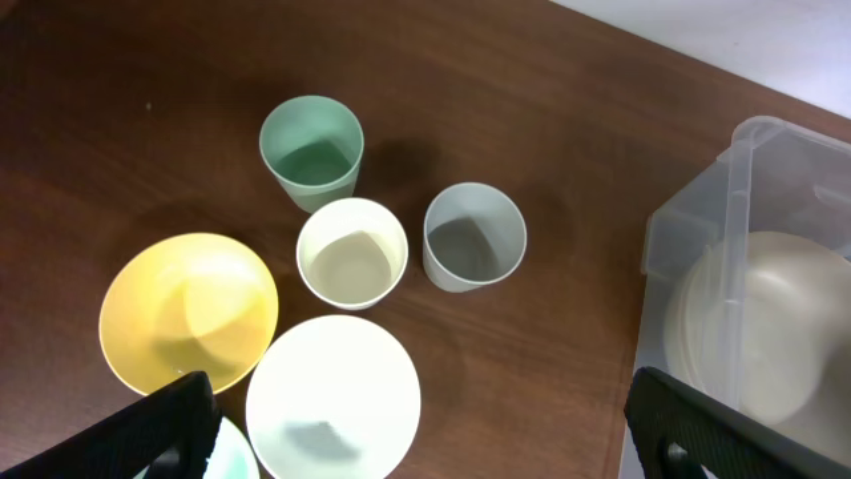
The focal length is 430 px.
Question: If the robot shifts sideways to the camera's right, does it go toward or away from the container located at 773,188? Return JSON.
Answer: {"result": "toward"}

Question: Between saying the container located at 773,188 is on the photo's right and saying it is on the photo's left, which is accurate, the second or the first? Return JSON.
Answer: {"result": "the first"}

Question: To approach the cup from its side facing toward the gripper, should you come in from the left or right, in the camera's view? Return JSON.
Answer: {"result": "left"}

